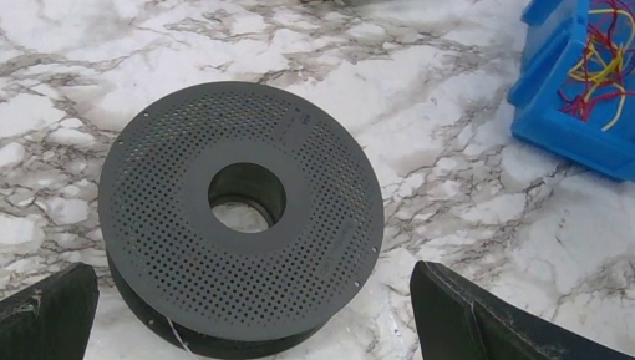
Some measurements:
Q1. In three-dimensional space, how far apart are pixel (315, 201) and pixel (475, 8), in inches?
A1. They're about 15.1 in apart.

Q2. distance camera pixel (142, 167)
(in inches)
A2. The depth is 14.2 in.

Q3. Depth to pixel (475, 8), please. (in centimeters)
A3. It's 64.6 cm away.

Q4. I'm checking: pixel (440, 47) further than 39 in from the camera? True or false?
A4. False

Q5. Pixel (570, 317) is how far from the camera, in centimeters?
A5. Maybe 47.2 cm.

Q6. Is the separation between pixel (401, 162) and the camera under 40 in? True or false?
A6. True

